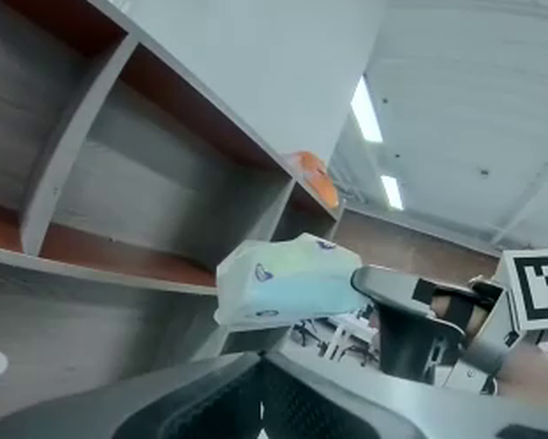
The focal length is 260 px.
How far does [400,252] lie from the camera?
4352 mm

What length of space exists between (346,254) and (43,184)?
0.27m

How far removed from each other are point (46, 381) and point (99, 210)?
291mm

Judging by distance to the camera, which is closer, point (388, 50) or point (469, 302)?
point (469, 302)

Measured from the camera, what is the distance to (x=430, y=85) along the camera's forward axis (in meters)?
1.77

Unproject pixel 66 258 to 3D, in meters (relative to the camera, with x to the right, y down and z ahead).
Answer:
(-0.189, 0.036, 0.203)

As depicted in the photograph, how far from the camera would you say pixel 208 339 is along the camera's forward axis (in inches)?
16.73

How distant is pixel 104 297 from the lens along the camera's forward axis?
34.9cm

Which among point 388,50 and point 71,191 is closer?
point 71,191

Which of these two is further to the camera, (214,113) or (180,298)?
(180,298)

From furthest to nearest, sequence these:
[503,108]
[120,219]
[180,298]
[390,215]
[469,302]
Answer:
[390,215] > [503,108] > [180,298] > [120,219] > [469,302]

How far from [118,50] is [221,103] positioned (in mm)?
119

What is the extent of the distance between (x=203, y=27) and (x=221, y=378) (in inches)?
16.85

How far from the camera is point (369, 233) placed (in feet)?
15.25

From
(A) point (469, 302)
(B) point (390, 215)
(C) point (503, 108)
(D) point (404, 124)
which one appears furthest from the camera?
(B) point (390, 215)

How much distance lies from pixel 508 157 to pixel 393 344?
2.87 m

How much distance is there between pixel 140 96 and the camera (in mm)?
311

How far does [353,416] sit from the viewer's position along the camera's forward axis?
0.06 m

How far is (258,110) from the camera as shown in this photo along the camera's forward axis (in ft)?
1.57

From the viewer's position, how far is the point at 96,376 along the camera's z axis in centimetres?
36.7

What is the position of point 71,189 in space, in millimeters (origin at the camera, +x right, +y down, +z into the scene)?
(-253, -37, 282)

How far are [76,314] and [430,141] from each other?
2.99m

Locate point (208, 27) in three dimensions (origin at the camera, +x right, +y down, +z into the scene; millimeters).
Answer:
(-95, -287, 339)
